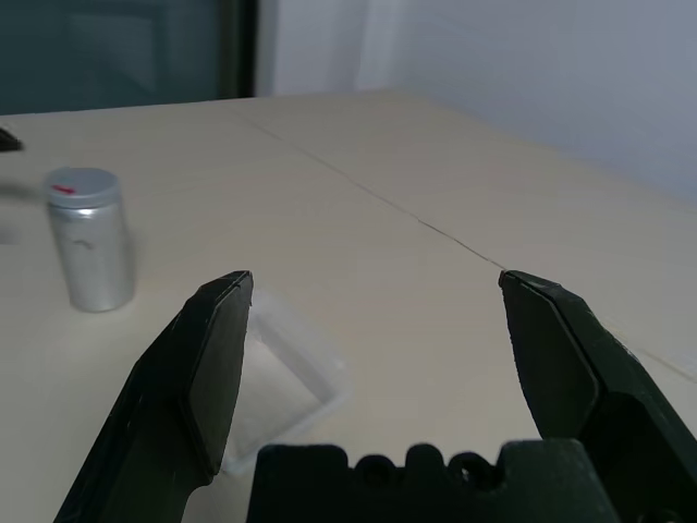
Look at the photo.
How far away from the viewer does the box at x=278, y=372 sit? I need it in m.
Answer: ~0.357m
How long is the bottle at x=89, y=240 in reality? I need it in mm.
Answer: ~126mm
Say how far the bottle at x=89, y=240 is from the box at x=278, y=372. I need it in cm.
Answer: ~18.5cm
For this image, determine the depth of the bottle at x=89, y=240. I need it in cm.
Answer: ~34.1cm
